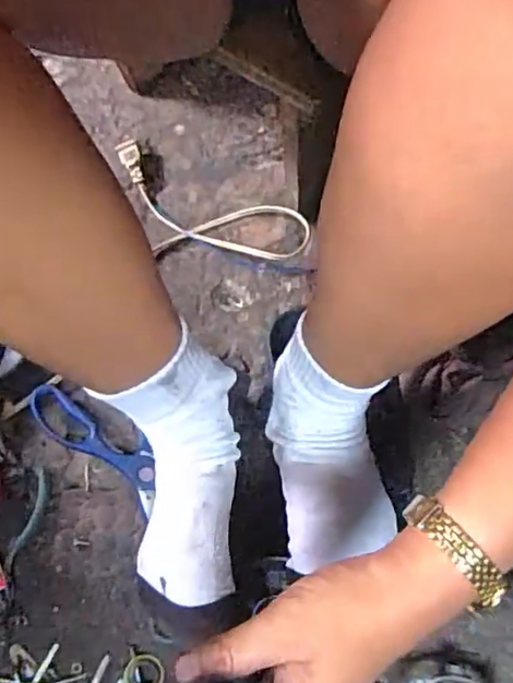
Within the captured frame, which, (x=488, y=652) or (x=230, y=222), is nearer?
(x=488, y=652)

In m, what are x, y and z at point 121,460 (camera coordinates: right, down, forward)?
(-0.115, 0.105, 0.531)

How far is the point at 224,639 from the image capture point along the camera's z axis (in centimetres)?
25.6

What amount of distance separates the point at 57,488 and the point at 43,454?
34 mm

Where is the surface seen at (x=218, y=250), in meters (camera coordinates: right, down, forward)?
(-0.036, -0.085, 0.632)

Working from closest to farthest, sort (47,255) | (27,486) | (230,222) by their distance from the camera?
(47,255)
(27,486)
(230,222)

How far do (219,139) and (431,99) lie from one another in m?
0.532

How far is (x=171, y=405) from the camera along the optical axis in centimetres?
42.1

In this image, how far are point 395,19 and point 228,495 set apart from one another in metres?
0.339

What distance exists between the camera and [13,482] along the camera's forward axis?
20.85 inches

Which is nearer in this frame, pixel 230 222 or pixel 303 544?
pixel 303 544

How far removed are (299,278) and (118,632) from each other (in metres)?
0.355

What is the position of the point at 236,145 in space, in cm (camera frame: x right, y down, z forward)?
(-1.9, -19.7, 67.9)

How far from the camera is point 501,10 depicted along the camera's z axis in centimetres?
15.1

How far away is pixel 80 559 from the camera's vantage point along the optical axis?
0.500 metres

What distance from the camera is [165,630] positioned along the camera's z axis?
472 mm

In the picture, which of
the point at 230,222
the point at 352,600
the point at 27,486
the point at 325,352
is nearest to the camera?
the point at 352,600

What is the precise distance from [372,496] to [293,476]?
6.4 centimetres

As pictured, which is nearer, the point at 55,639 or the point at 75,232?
the point at 75,232

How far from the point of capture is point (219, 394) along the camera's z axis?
0.460m

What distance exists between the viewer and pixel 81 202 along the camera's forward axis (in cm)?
29.6

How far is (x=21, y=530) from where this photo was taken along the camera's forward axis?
512 mm

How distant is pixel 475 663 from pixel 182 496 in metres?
0.271
